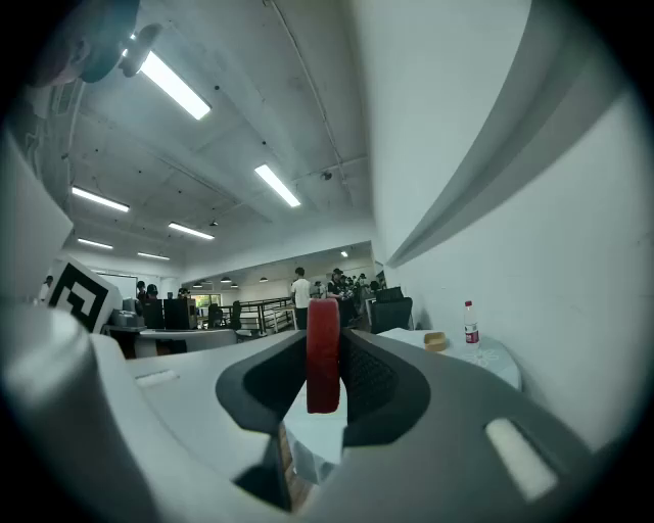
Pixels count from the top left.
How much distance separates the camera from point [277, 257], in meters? It's 4.441 meters away.
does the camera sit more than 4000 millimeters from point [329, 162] No.
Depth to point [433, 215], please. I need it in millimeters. The depth is 866 millimeters.
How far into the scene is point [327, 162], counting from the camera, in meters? 2.389 meters, roughly.
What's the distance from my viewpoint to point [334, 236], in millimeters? The depth is 3976 millimeters.
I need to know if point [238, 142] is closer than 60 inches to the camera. No.
